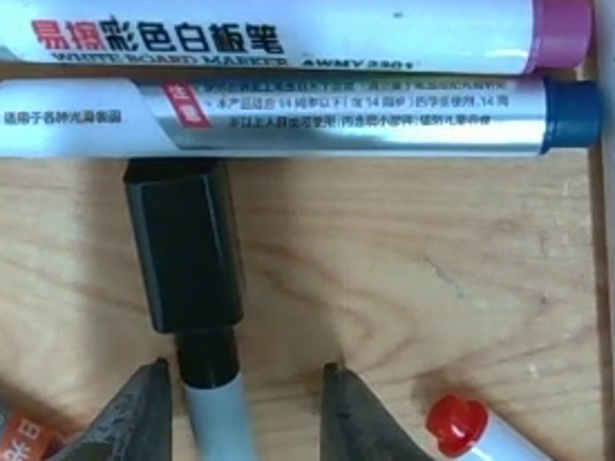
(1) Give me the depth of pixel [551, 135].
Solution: 125 millimeters
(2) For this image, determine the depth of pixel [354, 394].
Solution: 127 millimeters
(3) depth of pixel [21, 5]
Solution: 116 millimeters
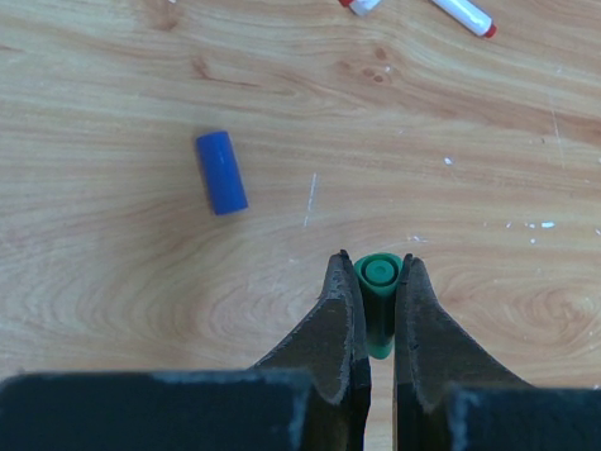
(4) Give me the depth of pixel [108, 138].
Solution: 205 millimeters
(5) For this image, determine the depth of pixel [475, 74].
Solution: 255 millimeters
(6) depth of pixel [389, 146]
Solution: 241 millimeters
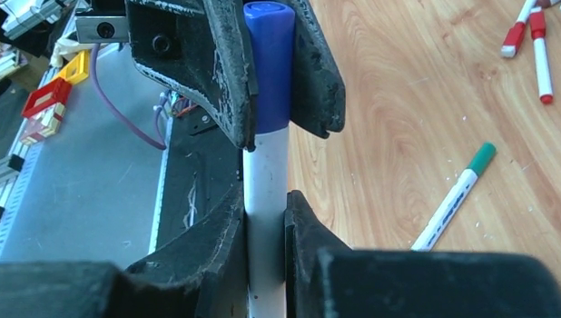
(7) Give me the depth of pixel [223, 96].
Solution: 93 millimeters
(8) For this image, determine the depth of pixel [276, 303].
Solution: 126 millimeters
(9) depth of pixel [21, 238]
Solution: 639 millimeters
